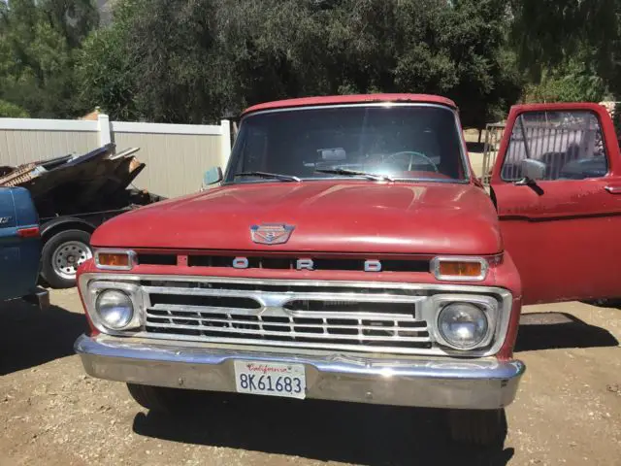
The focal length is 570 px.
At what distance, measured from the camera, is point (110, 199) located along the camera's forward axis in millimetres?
8477

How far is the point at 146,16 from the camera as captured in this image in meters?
16.8

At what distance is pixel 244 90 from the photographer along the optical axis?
57.7 feet

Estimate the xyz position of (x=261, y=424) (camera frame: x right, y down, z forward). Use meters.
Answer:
(-0.32, 1.25, 3.73)

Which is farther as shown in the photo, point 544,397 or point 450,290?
point 544,397

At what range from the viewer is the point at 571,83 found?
32688mm

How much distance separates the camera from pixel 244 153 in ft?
14.4

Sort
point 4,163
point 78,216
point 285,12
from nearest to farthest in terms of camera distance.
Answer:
point 78,216 < point 4,163 < point 285,12

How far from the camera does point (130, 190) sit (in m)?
8.77

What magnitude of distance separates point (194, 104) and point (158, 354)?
16.1m

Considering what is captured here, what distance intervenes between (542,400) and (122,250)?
3.05 metres

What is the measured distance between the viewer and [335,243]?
2689 millimetres

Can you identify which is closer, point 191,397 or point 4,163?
point 191,397

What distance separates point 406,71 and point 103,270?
2007cm

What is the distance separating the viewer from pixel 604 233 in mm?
4332

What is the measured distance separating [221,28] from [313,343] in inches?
586

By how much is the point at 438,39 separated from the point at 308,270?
22886mm

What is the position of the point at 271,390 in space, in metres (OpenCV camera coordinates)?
(-0.20, 0.78, 2.83)

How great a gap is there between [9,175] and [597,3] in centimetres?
1030

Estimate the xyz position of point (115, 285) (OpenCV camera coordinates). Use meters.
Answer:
(-1.03, 0.28, 3.02)

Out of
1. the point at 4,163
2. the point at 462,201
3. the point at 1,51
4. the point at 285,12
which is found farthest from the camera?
the point at 1,51

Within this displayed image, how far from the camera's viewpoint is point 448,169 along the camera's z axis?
3.87 metres

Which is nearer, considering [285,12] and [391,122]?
[391,122]
